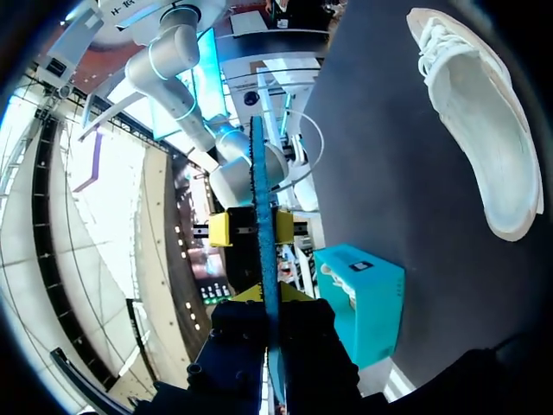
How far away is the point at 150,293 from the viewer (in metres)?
4.096

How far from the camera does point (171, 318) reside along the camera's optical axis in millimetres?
4273

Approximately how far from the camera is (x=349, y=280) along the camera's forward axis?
0.372m

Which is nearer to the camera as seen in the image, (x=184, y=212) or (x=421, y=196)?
(x=421, y=196)

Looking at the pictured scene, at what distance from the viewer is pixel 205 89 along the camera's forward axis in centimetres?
113.0

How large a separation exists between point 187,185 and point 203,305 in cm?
468.4

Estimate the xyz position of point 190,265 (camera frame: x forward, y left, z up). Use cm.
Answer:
(610.5, 313.2, -201.1)

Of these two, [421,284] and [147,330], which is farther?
[147,330]

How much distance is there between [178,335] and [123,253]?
3.036 m

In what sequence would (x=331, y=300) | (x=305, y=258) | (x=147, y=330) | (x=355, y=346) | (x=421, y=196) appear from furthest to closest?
1. (x=147, y=330)
2. (x=305, y=258)
3. (x=331, y=300)
4. (x=355, y=346)
5. (x=421, y=196)

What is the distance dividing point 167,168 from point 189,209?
1.768 m

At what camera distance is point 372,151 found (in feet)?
1.261

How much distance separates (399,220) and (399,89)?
0.276m

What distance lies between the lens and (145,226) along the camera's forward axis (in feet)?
14.725

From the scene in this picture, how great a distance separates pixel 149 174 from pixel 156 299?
3.913 meters

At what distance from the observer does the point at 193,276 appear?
6.167m

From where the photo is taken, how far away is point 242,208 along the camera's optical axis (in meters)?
0.222

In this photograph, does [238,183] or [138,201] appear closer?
[238,183]

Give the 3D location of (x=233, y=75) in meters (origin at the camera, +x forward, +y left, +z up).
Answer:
(2.352, 0.674, 2.249)

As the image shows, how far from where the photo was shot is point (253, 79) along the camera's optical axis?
2853mm

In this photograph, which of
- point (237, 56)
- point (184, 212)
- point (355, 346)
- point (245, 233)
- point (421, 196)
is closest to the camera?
point (245, 233)

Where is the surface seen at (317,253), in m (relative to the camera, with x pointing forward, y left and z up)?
(0.647, -0.158, -0.154)

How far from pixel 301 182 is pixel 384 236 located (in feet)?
3.494
